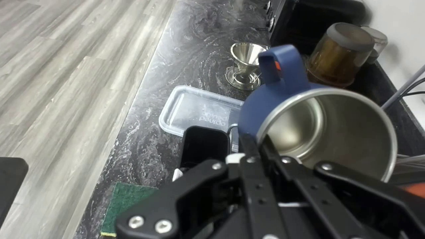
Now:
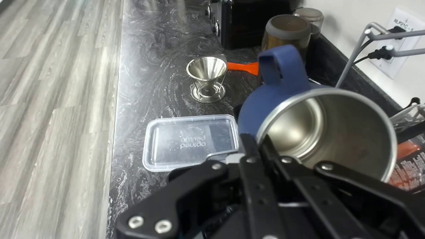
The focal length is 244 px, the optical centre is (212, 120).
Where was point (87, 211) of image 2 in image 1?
[83, 159]
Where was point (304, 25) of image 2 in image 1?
[369, 39]
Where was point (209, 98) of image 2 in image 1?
[241, 85]
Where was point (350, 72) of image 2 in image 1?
[396, 105]
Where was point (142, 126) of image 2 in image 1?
[169, 88]
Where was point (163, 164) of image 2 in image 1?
[178, 128]
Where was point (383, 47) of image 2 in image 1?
out of view
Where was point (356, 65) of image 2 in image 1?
[405, 100]
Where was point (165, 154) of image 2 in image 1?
[182, 120]
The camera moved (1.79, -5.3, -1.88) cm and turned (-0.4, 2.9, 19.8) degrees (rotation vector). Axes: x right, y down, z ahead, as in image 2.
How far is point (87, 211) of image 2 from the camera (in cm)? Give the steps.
Match in image 1: (83, 159)
Lens distortion: small
Corrected for the turn = (83, 159) rotated by (0.4, -2.9, -19.8) degrees = (89, 203)
Disparity in y = 203 − 211 = -8 px, too small to triangulate
Depth by eye ≈ 137.7 cm
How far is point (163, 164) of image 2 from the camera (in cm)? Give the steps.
Match in image 1: (178, 128)
Lens distortion: small
Corrected for the turn = (178, 128) rotated by (0.4, -2.9, -19.8) degrees = (170, 140)
Disparity in y = 140 − 164 = -24 px
Pixels from centre = 140 − 120 = 20 px
Depth = (focal length × move down − pixels from centre × move ahead) ÷ disparity = (244 × (-5.3) − 20 × (-1.88)) ÷ (-24) = (-1293.2 − (-37.6)) ÷ (-24) = -1255.6 ÷ (-24) = 52.3 cm
